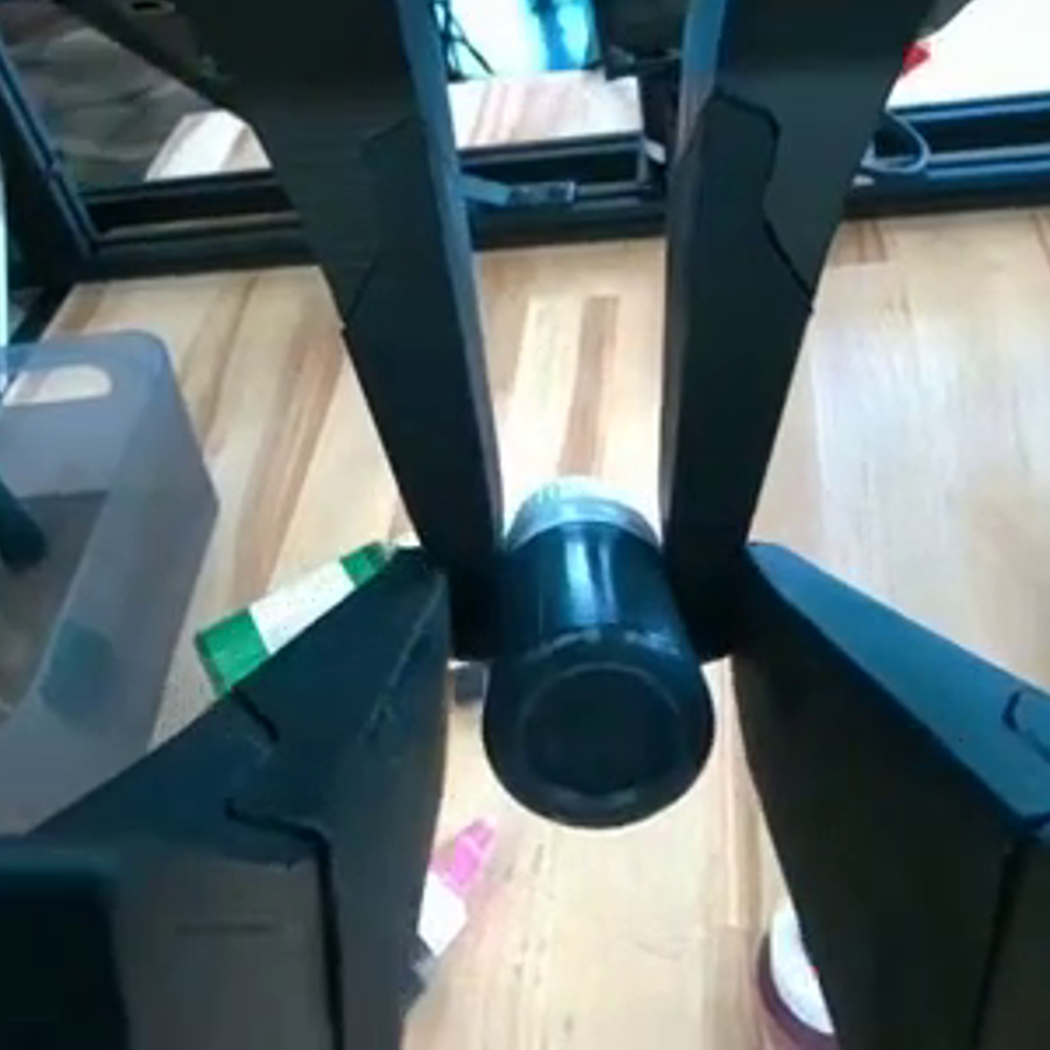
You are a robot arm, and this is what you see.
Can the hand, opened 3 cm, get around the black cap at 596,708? Yes.
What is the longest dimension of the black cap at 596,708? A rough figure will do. Around 3 cm.
